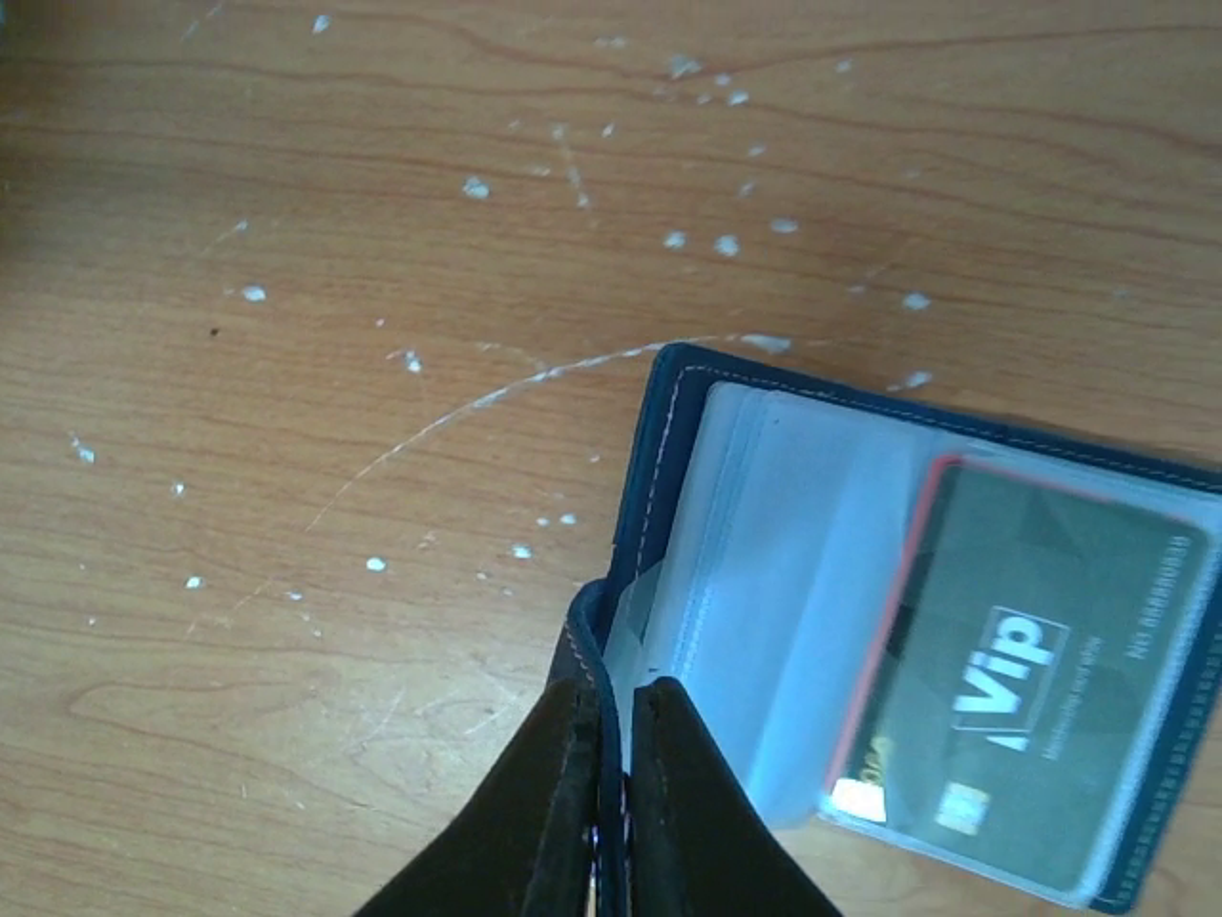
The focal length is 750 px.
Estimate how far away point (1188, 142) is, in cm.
15.7
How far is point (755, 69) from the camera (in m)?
0.172
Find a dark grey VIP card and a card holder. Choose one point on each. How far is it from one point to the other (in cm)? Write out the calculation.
Dark grey VIP card: pixel (1041, 610), depth ≈ 16.8 cm
Card holder: pixel (787, 658), depth ≈ 18.3 cm
Gap in the image plane ≈ 5.6 cm
Depth gap = 18.3 - 16.8 = 1.5 cm
Straight-line distance = sqrt(gap in the image plane^2 + depth gap^2) = sqrt(5.6^2 + 1.5^2) = 5.8 cm
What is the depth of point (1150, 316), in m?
0.162
